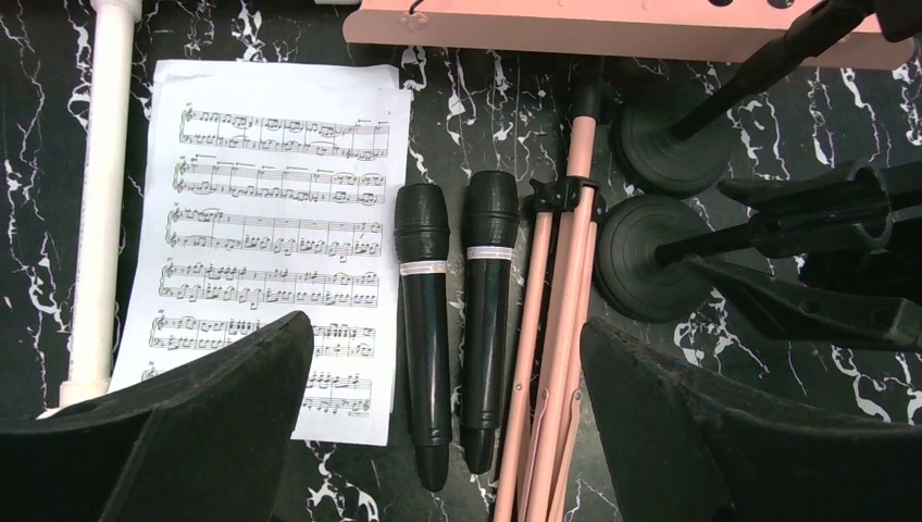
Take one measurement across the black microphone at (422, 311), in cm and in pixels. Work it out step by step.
True size ≈ 23.4 cm
Endpoints: (421, 184), (425, 487)
Apparent size = √((425 - 421)² + (487 - 184)²) = 303 px
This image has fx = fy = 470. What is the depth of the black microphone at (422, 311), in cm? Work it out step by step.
Distance from the camera = focal length · true size / apparent size = 470 · 23.4 / 303 = 36.3 cm
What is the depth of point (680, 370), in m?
0.10
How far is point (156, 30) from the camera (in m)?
0.41
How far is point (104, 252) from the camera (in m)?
0.35
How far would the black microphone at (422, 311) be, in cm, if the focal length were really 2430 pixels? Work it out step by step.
Distance from the camera = focal length · true size / apparent size = 2430 · 23.4 / 303 = 187.7 cm
